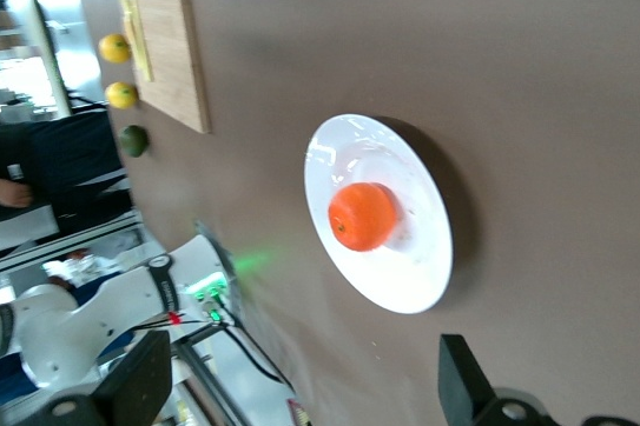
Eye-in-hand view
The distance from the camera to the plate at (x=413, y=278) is 477 millimeters.
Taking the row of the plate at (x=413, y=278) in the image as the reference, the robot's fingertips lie below it.
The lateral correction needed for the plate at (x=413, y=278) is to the right.
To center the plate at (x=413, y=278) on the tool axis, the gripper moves 91 millimeters right and 81 millimeters down.
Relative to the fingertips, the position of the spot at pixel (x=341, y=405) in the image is lower.
